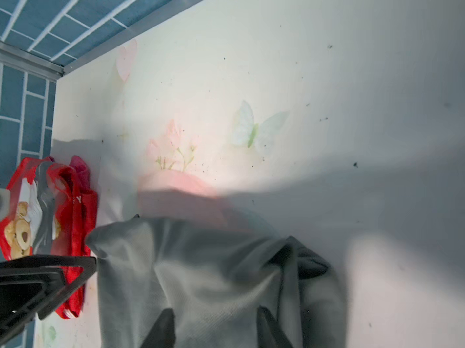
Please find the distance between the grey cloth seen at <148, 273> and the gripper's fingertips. 4.9 inches
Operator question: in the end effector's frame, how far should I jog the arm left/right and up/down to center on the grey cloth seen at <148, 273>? 2.2 inches left, then 2.7 inches down
